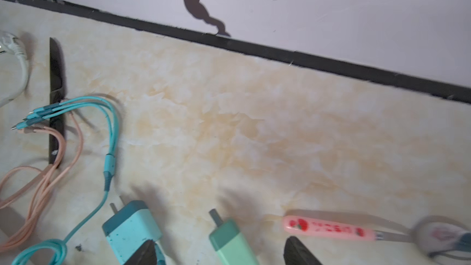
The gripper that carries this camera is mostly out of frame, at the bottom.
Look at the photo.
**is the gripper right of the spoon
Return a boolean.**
false

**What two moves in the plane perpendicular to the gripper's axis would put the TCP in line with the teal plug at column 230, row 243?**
1 cm right, 5 cm down

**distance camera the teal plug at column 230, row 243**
16 cm

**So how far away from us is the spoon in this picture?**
18 cm

